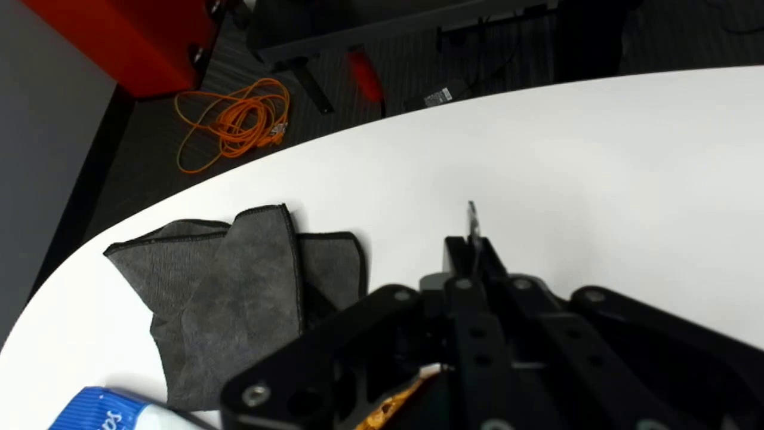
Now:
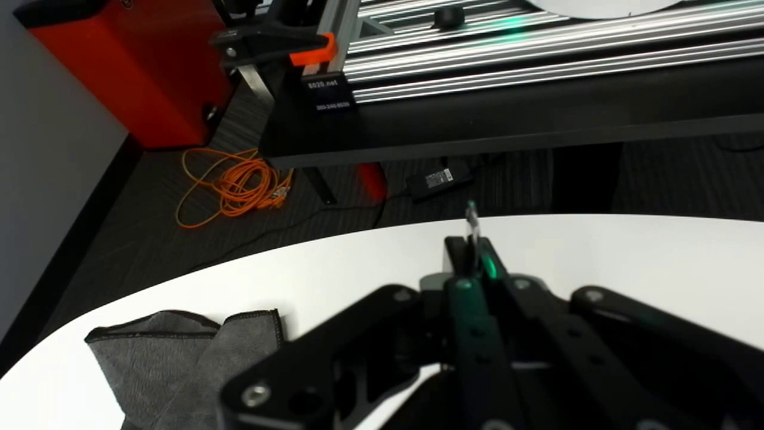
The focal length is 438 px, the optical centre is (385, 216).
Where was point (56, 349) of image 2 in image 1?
[81, 265]
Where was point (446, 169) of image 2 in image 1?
[445, 89]
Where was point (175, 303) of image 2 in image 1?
[185, 213]
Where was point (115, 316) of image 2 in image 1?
[130, 232]
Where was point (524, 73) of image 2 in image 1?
out of view
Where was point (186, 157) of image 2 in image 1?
[179, 103]
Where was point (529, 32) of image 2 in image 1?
out of view
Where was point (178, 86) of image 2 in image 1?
[160, 28]
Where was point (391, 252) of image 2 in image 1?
[392, 140]
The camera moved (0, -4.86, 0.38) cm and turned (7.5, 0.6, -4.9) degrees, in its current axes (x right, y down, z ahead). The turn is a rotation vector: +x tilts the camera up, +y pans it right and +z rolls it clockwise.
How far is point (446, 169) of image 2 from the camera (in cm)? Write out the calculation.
In image 1: (445, 89)
Lens distortion: small
With the camera's turn undone = (445, 89) rotated by (-7.5, -0.6, 4.9) degrees = (447, 154)
Shift in y = 154 − 169 = -15 px
Pixels from centre = 154 − 216 = -62 px
Depth = (focal length × move down − pixels from centre × move ahead) ÷ shift = (438 × (-4.86) − (-62) × 0.38) ÷ (-15) = (-2128.68 − (-23.56)) ÷ (-15) = -2105.12 ÷ (-15) = 140.3 cm
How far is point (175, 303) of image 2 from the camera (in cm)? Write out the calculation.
In image 1: (185, 213)
Lens distortion: small
With the camera's turn undone = (185, 213) rotated by (-7.5, -0.6, 4.9) degrees = (177, 253)
Shift in y = 253 − 303 = -50 px
Pixels from centre = 253 − 216 = 37 px
Depth = (focal length × move down − pixels from centre × move ahead) ÷ shift = (438 × (-4.86) − 37 × 0.38) ÷ (-50) = (-2128.68 − 14.06) ÷ (-50) = -2142.74 ÷ (-50) = 42.9 cm
